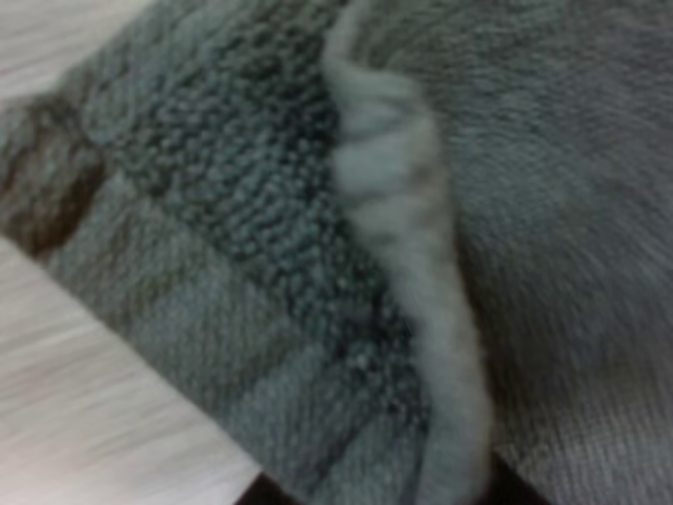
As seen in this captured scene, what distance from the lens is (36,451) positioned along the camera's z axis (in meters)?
0.121

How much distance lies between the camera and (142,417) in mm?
123

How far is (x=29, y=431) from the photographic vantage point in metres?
0.117

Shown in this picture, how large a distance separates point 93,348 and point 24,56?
51 millimetres

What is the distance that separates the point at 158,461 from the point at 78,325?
3.2cm

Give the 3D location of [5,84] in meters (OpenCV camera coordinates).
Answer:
(-0.054, -0.028, 0.101)

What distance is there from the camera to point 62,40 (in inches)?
4.02

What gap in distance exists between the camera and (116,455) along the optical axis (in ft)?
0.409

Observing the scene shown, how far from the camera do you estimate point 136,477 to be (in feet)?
0.415

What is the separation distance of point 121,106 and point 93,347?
0.152ft

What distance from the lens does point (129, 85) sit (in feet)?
0.307

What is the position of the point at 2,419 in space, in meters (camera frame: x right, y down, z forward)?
(-0.062, 0.028, 0.115)

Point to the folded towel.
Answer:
[242, 210]

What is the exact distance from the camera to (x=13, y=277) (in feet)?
0.352

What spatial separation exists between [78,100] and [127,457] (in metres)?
0.069
